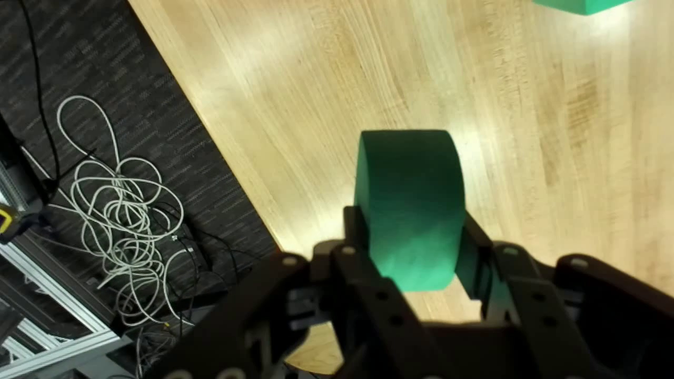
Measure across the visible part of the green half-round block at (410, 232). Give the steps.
Real span ~ 6.6 cm
Opposite edges: (410, 130), (410, 290)
Span in the image = 290 - 130 = 160 px
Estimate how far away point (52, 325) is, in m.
1.578
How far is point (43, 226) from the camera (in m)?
1.599
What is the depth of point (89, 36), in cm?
124.8
